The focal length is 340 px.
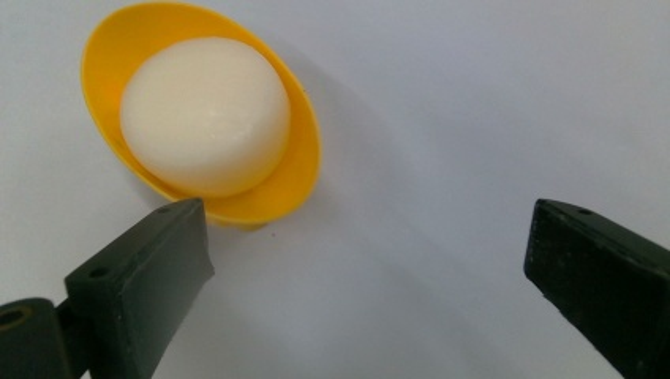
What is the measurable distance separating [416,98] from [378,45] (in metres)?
0.045

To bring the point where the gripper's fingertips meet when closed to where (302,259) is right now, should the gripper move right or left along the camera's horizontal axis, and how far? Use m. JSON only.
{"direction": "left", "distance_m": 0.025}

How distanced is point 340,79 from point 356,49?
0.081 feet

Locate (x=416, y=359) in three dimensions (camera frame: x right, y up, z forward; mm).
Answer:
(39, -81, 162)

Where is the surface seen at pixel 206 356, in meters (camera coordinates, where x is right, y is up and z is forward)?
(-0.061, -0.080, 0.164)

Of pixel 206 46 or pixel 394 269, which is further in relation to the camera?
pixel 394 269

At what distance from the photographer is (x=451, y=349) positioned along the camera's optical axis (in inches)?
6.41

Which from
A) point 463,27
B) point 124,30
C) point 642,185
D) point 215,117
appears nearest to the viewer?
point 215,117

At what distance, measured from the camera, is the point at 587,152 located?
19.5cm

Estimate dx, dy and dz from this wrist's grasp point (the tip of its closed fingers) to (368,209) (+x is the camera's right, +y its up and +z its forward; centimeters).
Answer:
(1.0, -0.4, 7.4)

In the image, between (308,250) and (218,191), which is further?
(308,250)

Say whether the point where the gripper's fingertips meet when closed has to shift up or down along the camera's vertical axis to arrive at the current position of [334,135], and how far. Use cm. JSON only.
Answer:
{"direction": "up", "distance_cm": 3.8}

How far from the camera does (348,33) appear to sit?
22.3 cm

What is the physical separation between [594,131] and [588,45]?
6.3cm

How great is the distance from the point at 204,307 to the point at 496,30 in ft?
0.792

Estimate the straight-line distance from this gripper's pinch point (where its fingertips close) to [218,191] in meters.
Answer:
0.071

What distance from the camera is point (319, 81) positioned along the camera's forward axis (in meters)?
0.212

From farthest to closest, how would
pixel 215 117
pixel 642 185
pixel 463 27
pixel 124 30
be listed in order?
pixel 463 27, pixel 642 185, pixel 124 30, pixel 215 117

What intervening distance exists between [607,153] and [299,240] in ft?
0.593

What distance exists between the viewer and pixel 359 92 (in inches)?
8.25

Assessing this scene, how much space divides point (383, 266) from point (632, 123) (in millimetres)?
171

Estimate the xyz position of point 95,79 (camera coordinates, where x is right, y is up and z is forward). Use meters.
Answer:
(-0.105, 0.048, 0.150)

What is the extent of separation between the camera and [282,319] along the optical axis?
6.63 inches

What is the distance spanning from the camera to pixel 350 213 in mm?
185

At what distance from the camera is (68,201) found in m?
0.189

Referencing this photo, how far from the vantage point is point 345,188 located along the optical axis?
0.190m
